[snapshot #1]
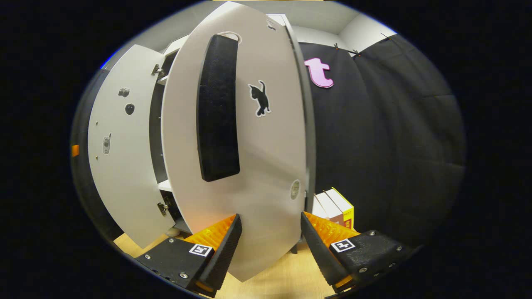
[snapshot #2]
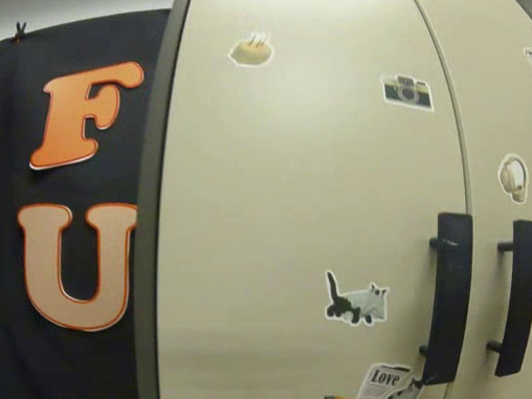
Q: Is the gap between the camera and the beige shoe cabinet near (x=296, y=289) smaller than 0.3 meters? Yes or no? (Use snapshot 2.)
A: yes
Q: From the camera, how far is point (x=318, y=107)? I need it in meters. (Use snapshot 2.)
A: 0.25
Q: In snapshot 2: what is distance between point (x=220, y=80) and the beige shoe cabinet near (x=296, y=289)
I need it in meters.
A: 0.19
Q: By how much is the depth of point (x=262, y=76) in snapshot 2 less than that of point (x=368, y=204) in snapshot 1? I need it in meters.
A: 0.41
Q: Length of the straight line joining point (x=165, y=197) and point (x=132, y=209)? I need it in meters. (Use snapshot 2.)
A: 0.44
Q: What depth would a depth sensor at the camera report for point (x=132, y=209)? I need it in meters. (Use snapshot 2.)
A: 0.62
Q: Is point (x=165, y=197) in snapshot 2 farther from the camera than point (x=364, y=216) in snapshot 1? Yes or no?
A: no
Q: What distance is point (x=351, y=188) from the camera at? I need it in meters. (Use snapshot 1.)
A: 0.70
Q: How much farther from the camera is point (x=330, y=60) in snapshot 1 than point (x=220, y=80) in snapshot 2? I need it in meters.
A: 0.45
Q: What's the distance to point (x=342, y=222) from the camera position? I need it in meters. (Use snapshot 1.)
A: 0.30
